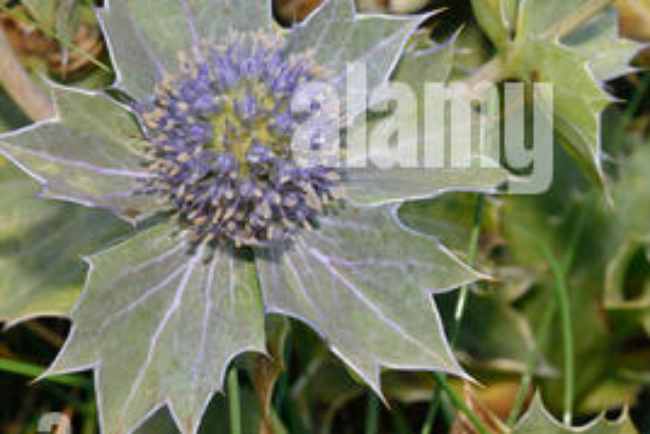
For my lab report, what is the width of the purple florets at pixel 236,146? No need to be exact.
2 cm
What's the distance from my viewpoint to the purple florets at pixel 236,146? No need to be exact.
20 cm
